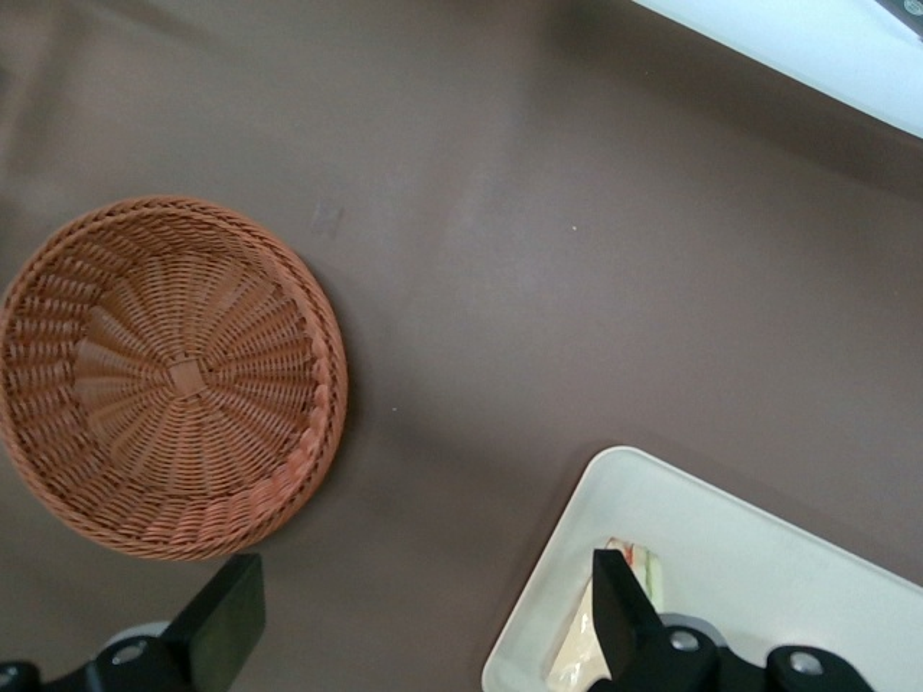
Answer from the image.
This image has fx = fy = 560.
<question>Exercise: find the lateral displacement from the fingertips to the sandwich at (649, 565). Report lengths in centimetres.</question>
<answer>17.6 right</answer>
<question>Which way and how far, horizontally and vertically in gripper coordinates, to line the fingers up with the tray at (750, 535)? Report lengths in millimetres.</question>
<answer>265 right, then 160 down</answer>
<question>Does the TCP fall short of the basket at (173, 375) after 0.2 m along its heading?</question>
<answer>yep</answer>
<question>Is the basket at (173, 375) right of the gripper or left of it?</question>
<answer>left</answer>
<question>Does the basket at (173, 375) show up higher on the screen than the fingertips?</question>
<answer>yep</answer>
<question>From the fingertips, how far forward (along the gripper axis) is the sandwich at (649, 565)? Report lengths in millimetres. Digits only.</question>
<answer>299</answer>
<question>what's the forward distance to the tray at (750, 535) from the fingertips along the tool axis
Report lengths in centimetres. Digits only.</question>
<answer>30.3</answer>
